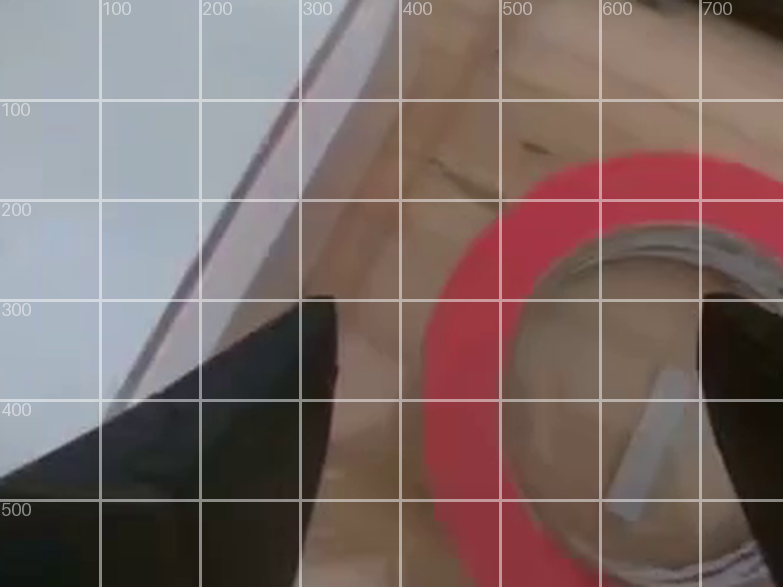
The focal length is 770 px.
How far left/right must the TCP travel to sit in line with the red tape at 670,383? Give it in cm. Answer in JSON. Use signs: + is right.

{"right_cm": 4.4}

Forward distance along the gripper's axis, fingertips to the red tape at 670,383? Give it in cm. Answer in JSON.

{"estimate_cm": 6.8}

